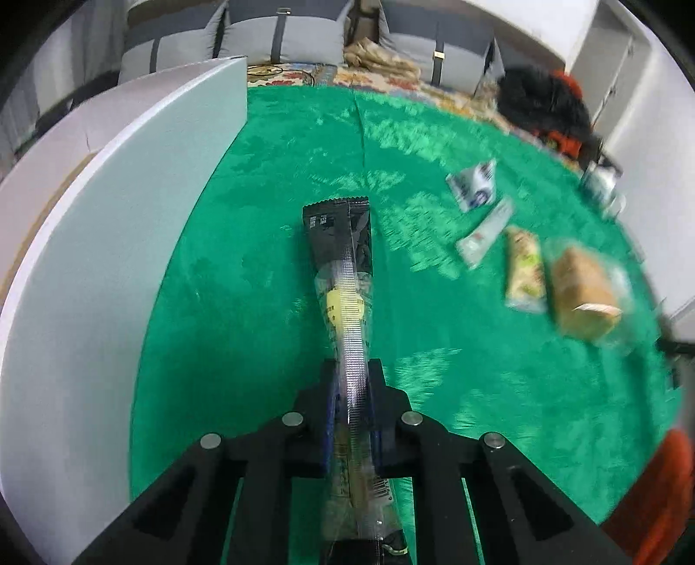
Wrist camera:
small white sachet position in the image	<473, 187>
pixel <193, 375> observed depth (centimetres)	12.8
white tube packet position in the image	<484, 233>
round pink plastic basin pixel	not in frame
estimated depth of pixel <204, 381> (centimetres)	12.8
